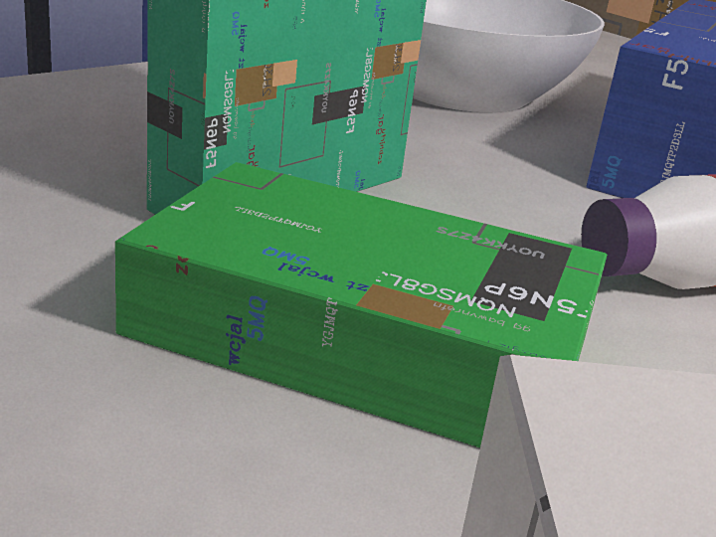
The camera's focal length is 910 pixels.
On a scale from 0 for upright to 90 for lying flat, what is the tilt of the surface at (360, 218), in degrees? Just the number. 90
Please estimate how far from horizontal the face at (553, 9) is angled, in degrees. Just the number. 78
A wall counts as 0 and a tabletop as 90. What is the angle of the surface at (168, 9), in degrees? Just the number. 0
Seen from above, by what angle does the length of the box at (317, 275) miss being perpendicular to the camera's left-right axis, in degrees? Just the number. 73
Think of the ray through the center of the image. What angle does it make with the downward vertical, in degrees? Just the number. 63
